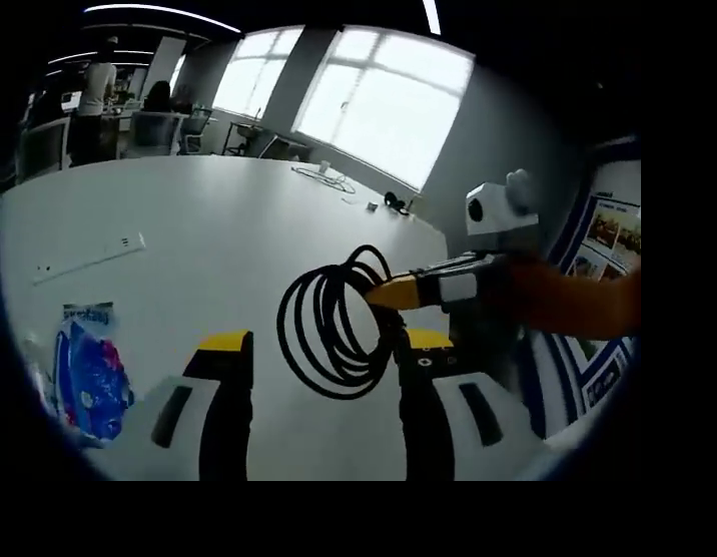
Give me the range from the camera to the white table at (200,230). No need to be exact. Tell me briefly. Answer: The depth of the white table at (200,230) is 16 inches.
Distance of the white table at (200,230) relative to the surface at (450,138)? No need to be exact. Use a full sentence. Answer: The direct distance between the surface at (450,138) and the white table at (200,230) works out to 84 inches.
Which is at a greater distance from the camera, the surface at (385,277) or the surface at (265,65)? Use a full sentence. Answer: Measured from the camera, the farther of the surface at (385,277) and the surface at (265,65) is the surface at (265,65).
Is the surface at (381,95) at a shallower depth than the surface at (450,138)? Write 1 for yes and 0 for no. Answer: 0
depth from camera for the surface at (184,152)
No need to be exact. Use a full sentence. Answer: The z-distance from the camera to the surface at (184,152) is 77 inches.
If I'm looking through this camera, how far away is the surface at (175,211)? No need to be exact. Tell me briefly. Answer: The surface at (175,211) is at a depth of 17 inches.
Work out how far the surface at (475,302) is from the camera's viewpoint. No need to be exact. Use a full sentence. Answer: Along the camera's viewing axis, the surface at (475,302) is 5 inches out.
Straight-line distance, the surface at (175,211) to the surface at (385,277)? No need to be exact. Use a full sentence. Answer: Measured point to point, the surface at (175,211) and the surface at (385,277) are 22 inches apart.
